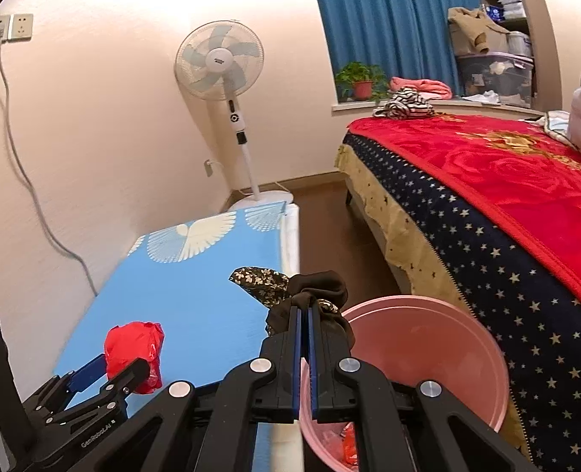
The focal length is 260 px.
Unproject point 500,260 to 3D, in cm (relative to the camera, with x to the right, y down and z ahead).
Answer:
(22.4, 2.2, 21.3)

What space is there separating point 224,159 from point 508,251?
1.608 metres

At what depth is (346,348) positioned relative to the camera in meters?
0.087

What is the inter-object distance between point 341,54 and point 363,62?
192 mm

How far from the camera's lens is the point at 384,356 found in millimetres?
369

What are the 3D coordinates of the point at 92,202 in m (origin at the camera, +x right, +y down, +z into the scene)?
(-0.499, -0.093, 0.514)

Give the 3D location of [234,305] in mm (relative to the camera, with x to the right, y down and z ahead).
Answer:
(-85, 105, 380)

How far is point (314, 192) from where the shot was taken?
1642 mm

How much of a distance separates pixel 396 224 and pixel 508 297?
33.1 cm

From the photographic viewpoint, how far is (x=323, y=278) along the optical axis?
0.466ft

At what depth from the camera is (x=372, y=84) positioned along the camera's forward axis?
1.570 meters

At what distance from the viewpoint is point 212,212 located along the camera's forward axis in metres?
1.338

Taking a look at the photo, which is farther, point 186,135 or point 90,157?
point 186,135

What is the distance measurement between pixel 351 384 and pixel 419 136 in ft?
2.153

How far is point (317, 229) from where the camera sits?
4.142ft

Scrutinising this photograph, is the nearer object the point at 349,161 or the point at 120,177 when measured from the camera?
the point at 120,177

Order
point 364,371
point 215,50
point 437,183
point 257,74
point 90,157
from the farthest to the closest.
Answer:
point 257,74
point 215,50
point 90,157
point 437,183
point 364,371

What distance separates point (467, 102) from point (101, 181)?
2040mm

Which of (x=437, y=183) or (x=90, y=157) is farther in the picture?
(x=90, y=157)

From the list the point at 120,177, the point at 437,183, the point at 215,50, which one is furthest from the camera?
the point at 215,50

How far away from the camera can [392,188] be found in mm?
544

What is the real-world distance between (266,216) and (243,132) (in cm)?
92.6

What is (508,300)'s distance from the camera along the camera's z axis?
7.82 inches
